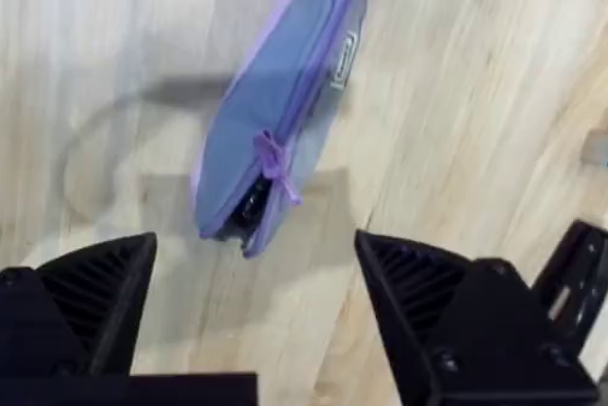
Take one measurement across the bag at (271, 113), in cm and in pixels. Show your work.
Physical size ~ 8.2 cm
Opposite edges: (227, 94), (325, 137)
Apparent size = sqrt((325 - 227)**2 + (137 - 94)**2) = 107 px
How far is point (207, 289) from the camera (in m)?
0.43
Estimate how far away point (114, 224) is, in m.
0.41
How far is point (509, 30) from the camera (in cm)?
37.3
